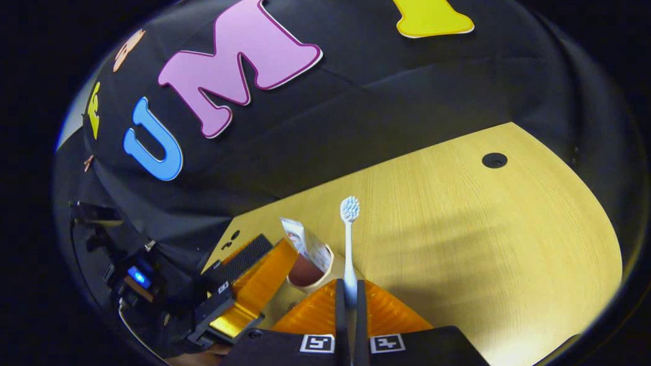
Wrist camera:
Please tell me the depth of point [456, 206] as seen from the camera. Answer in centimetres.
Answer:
Approx. 27.5 cm
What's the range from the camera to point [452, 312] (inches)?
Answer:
Approx. 5.9 in
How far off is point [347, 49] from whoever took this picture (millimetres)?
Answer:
Approx. 295 mm
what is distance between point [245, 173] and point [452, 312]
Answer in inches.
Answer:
Approx. 23.4 in
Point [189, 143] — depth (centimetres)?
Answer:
Approx. 47.5 cm
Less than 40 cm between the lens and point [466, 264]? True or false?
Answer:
True
